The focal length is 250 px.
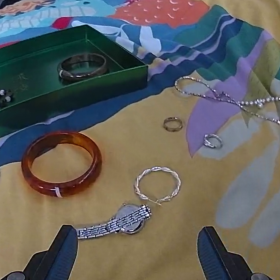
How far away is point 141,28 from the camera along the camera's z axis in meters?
0.43

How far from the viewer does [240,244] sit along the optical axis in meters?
0.16

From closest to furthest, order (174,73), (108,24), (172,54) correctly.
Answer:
(174,73)
(172,54)
(108,24)

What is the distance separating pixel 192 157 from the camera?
0.751 feet

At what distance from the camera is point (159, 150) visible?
0.778 feet

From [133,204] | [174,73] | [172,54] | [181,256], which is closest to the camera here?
[181,256]

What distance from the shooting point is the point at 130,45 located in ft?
1.29

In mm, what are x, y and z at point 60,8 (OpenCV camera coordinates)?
(-244, -416, 667)

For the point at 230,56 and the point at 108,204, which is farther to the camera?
the point at 230,56

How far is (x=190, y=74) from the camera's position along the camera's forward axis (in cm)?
33.2

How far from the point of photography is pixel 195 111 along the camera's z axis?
28.0cm

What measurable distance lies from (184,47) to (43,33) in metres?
0.31

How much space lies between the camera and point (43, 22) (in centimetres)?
52.8

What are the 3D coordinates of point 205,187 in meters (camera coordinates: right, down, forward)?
(0.056, 0.040, 0.203)

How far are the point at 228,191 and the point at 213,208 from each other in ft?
0.07

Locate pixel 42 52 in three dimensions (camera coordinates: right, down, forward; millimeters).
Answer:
(-179, -166, 417)

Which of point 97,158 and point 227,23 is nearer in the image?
point 97,158

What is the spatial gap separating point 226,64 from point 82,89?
8.82 inches

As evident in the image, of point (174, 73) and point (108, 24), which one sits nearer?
point (174, 73)

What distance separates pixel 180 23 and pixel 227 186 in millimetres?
370

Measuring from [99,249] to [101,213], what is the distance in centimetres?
3.0

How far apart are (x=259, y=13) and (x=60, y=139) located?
38.5 cm

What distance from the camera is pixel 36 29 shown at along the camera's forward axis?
19.94 inches
